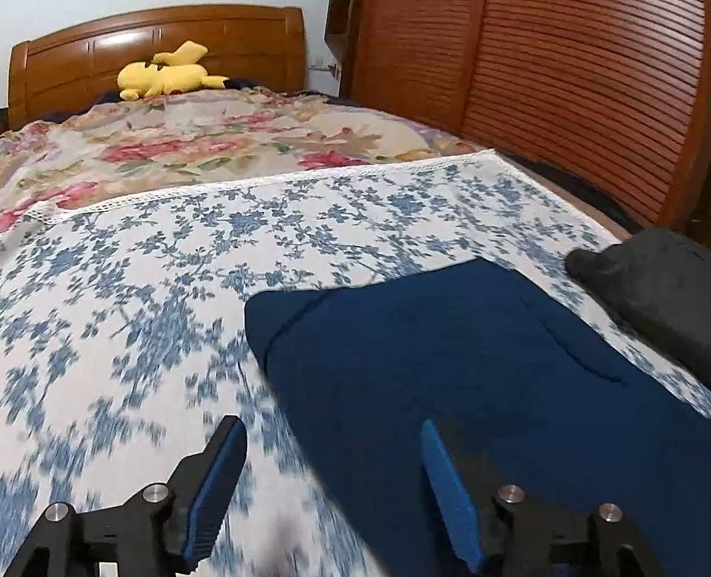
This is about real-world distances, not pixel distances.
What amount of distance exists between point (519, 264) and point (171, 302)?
37.3cm

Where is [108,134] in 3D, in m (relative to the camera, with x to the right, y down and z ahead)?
(-0.752, -0.516, 0.856)

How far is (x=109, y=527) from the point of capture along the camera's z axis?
52mm

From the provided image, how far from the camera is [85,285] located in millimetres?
271

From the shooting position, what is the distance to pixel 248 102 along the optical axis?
3.909 feet

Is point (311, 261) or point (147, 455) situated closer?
point (147, 455)

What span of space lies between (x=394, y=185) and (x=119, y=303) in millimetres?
420

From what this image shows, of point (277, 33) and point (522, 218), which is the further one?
point (277, 33)

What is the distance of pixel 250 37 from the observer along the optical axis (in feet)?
4.443

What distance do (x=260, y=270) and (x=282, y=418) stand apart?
0.160m

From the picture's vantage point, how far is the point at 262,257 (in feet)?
1.106

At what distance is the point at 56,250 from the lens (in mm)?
317

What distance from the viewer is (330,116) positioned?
0.939 meters

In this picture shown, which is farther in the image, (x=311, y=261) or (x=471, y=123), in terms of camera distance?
(x=471, y=123)

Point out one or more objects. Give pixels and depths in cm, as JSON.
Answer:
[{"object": "wooden wardrobe", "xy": [546, 61], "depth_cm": 68.6}, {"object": "yellow plush toy", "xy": [167, 70], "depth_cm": 112.0}]

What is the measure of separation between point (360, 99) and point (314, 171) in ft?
3.502

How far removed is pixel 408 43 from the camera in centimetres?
108.1

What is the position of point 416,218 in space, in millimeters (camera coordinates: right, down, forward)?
(79, -92, 457)
